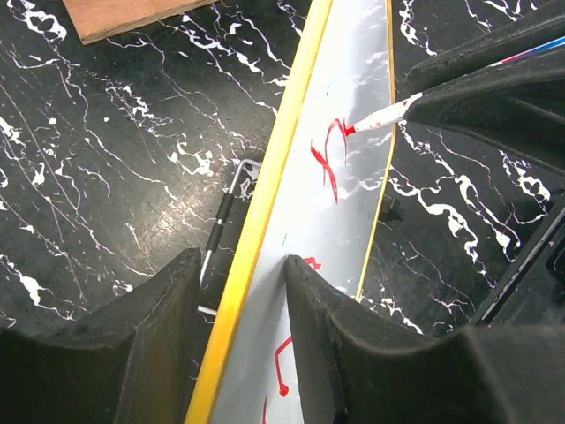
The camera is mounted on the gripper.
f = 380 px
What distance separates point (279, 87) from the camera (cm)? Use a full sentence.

The distance between the lens and point (279, 87) is 40.1 cm.

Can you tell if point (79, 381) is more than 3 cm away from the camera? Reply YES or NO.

YES

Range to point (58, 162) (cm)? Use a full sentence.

The distance between the lens and point (58, 162) is 33.6 cm.

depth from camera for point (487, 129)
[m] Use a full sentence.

In camera coordinates, point (487, 129) has a depth of 0.176 m.

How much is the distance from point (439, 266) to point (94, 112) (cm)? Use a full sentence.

The distance of point (439, 266) from point (94, 112) is about 38.6 cm.

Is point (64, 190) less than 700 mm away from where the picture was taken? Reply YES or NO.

YES

